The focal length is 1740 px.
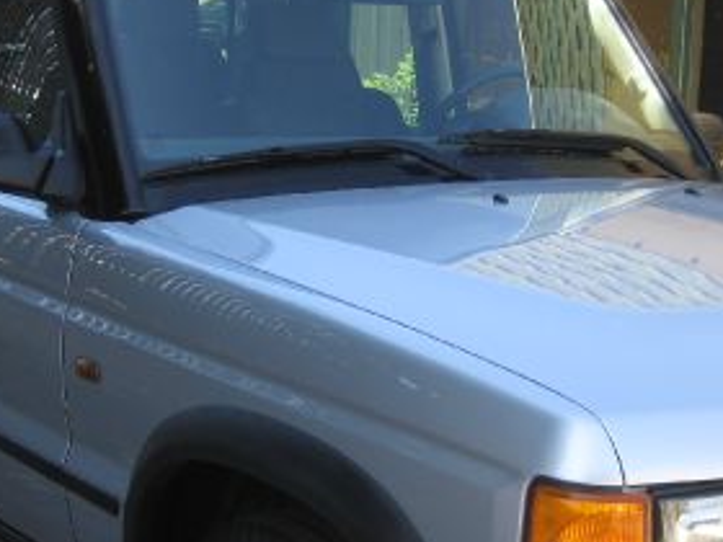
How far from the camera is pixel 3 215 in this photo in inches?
159

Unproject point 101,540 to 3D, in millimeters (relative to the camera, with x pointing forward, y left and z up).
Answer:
(3755, 559, -581)

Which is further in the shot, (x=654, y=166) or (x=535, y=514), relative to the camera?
(x=654, y=166)

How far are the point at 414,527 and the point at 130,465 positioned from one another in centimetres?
96

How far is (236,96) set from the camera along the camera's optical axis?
3862mm

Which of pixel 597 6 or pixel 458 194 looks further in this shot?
pixel 597 6

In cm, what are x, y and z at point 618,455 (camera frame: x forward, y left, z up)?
(262, -39, -28)

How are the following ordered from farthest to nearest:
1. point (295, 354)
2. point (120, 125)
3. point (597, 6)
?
1. point (597, 6)
2. point (120, 125)
3. point (295, 354)

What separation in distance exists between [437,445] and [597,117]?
1.79 meters

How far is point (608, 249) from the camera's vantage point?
11.4 feet

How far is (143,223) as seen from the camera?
3621 millimetres

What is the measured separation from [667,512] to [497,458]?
28 cm

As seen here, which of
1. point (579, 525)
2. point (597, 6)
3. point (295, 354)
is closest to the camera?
point (579, 525)

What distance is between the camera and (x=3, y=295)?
13.2 feet

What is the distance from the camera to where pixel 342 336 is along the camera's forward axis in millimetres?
3030

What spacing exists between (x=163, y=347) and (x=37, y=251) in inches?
22.9

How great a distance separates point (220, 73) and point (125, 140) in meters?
0.29

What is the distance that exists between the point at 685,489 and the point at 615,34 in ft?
7.30

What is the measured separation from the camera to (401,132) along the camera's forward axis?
405cm

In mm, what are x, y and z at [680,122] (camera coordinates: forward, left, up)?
(4618, -845, 393)

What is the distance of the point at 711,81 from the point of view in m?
9.61

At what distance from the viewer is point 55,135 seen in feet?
12.5

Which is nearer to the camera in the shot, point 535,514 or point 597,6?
point 535,514
